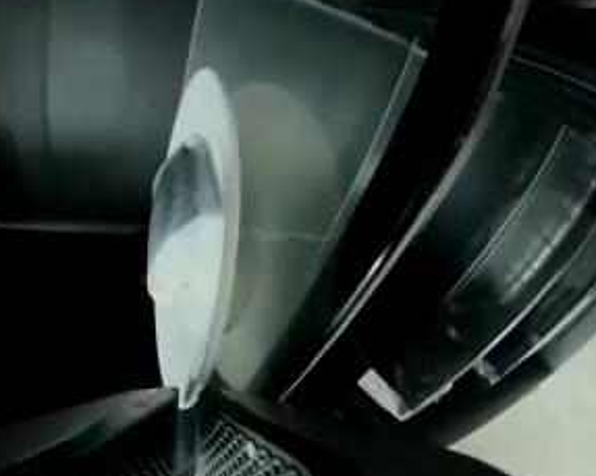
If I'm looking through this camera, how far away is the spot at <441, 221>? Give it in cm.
47 cm

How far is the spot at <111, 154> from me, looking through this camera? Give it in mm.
262 mm

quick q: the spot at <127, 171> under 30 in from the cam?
yes

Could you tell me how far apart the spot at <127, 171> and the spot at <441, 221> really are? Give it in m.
0.42 m

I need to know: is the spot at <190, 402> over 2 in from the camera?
yes

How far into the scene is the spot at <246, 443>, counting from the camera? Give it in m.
0.09 m

